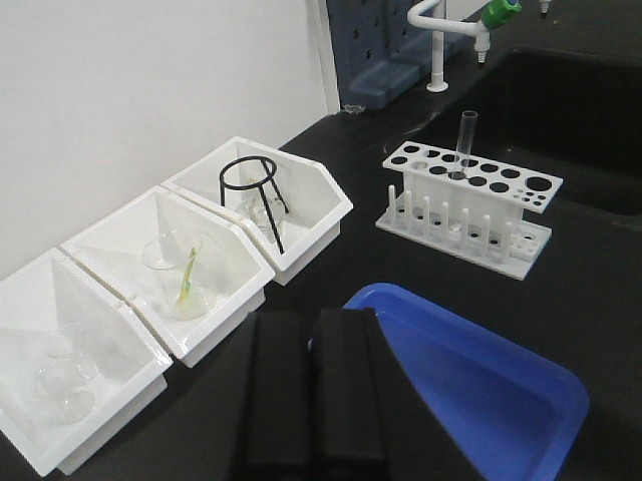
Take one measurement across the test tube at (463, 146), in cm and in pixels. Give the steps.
True size ≈ 9.1 cm
Opposite edges: (456, 179), (471, 111)
Size in pixels = √((471 − 456)² + (179 − 111)²) = 70 px
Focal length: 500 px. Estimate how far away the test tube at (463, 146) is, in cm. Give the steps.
Distance = focal length × true size ÷ size in pixels = 500 × 9.1 ÷ 70 = 65.0 cm
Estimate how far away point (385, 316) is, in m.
0.611
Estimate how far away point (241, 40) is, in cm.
83.0
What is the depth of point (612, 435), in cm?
46.9
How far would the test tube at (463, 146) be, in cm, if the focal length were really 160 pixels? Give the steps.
Distance = focal length × true size ÷ size in pixels = 160 × 9.1 ÷ 70 = 20.8 cm
